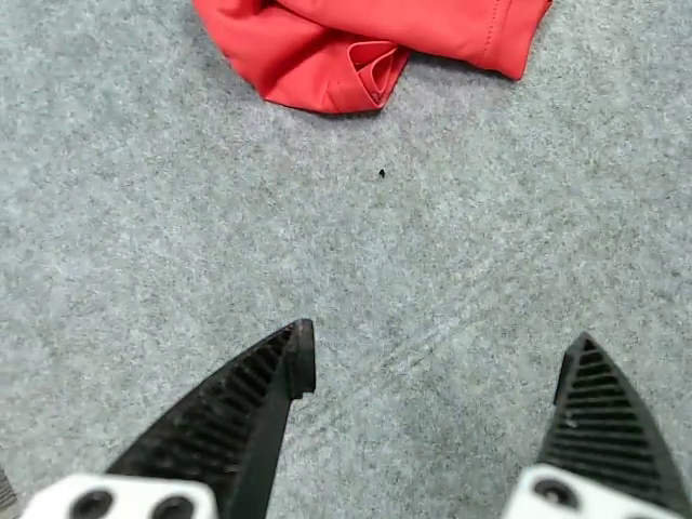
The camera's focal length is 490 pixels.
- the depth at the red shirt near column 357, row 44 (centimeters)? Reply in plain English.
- From where the picture was taken, the red shirt near column 357, row 44 is about 27.8 cm away.
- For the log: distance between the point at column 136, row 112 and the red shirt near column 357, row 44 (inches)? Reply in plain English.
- Straight-line distance, the point at column 136, row 112 to the red shirt near column 357, row 44: 5.5 in.
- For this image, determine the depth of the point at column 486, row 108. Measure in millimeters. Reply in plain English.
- The point at column 486, row 108 sits 296 mm from the camera.
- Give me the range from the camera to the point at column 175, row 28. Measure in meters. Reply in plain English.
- The point at column 175, row 28 sits 0.313 m from the camera.
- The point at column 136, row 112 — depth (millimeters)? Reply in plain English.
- The z-distance from the camera to the point at column 136, row 112 is 303 mm.
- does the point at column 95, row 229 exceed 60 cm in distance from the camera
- No.
